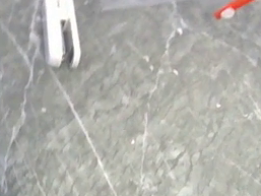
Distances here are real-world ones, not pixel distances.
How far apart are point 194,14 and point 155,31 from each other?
0.075 metres

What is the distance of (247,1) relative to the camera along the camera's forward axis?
0.728 m

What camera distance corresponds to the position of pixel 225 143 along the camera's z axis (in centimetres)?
55.9

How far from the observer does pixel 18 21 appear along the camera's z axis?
1.847ft

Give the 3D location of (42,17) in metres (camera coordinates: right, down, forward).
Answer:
(-0.115, -0.104, 0.576)

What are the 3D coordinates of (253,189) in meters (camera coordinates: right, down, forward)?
(0.135, 0.105, 0.534)

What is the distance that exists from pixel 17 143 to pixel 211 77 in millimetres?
278

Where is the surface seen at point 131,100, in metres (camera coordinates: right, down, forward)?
(-0.001, 0.003, 0.550)

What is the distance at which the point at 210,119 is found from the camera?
575mm

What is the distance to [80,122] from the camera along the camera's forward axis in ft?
1.663

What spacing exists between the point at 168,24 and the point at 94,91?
168mm

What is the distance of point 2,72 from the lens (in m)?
0.509

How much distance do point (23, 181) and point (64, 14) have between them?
0.224 metres

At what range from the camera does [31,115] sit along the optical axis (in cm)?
48.9

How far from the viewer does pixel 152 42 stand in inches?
24.37

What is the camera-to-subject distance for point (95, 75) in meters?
0.554

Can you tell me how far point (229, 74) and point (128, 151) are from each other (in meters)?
0.198
